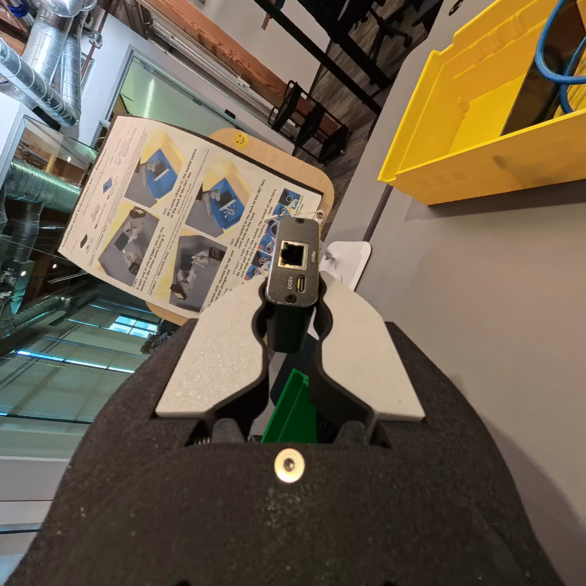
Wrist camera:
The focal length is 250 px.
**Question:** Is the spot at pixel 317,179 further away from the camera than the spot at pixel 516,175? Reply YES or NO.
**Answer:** YES

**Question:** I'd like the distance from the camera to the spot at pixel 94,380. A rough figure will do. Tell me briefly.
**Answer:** 426 centimetres or so.

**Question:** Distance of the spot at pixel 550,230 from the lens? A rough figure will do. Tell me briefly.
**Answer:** Approximately 26 centimetres.

